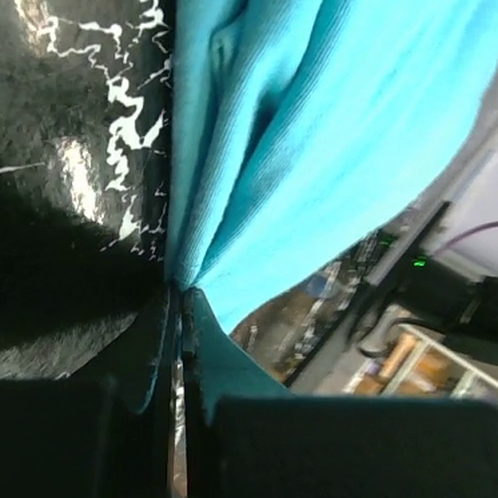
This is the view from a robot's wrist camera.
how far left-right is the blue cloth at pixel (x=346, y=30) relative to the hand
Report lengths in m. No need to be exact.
0.03 m right

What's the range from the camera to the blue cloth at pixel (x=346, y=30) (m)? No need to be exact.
0.11 m

